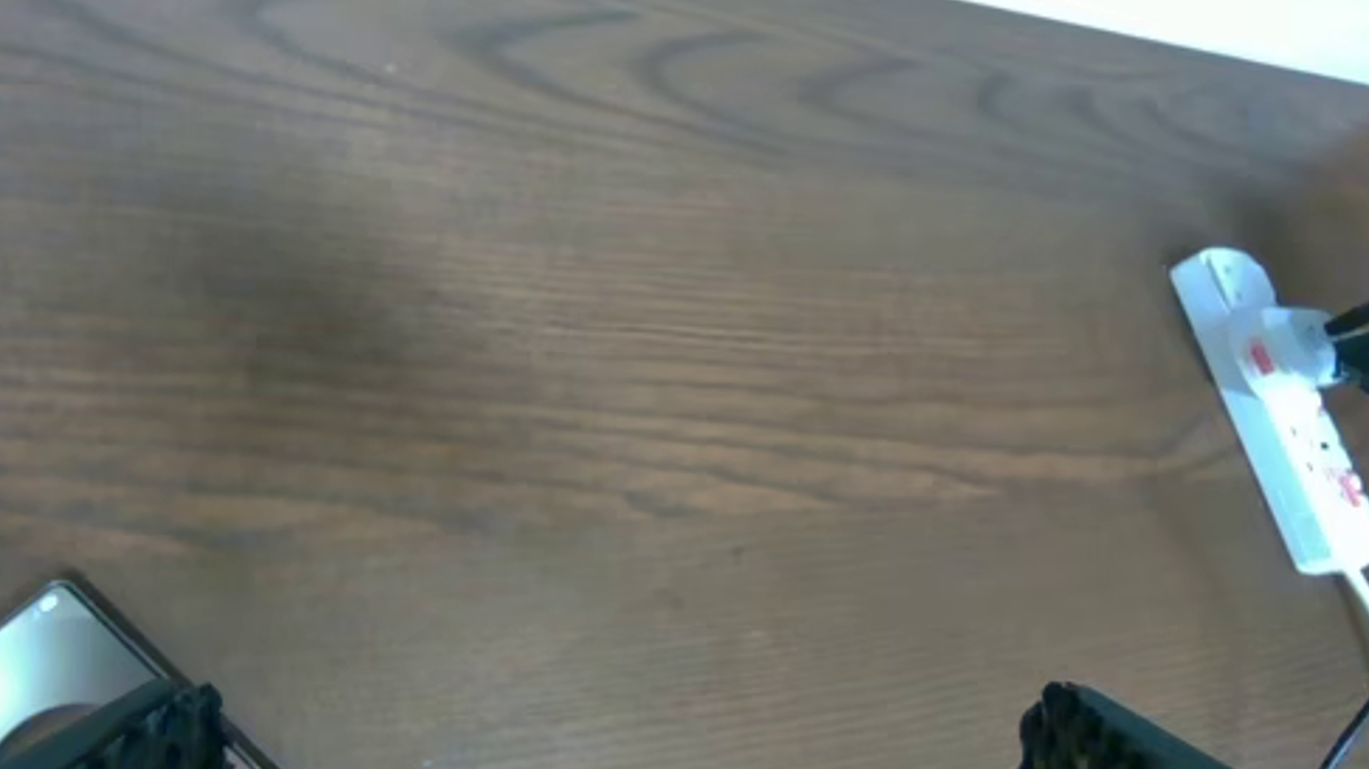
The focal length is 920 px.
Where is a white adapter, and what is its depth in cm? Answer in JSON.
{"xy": [1266, 345], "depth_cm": 52.3}
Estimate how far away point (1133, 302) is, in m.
0.57
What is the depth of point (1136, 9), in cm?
67.7
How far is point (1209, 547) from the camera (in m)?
0.51
